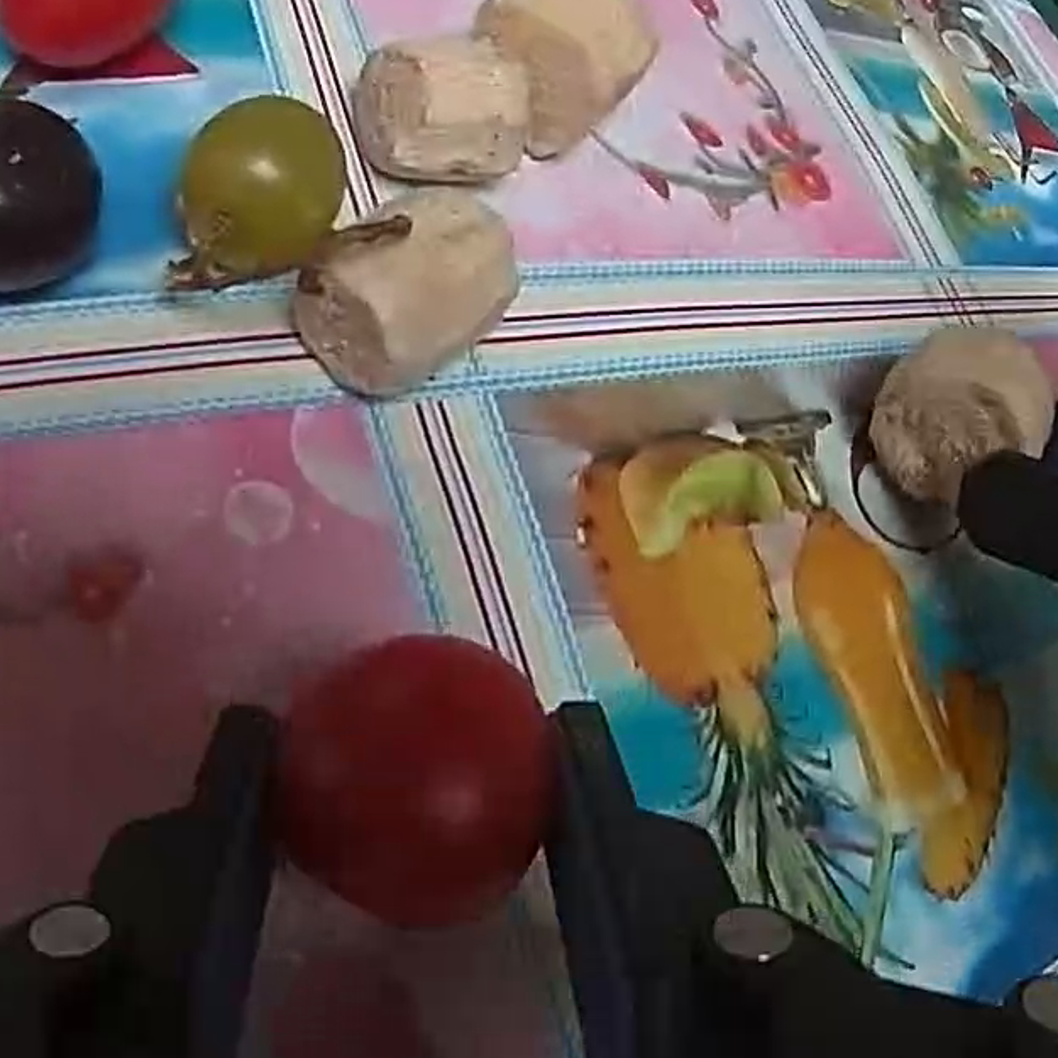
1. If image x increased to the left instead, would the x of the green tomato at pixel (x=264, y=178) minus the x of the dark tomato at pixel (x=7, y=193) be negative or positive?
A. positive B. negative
B
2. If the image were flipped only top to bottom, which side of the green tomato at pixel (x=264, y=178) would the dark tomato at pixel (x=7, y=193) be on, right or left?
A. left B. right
A
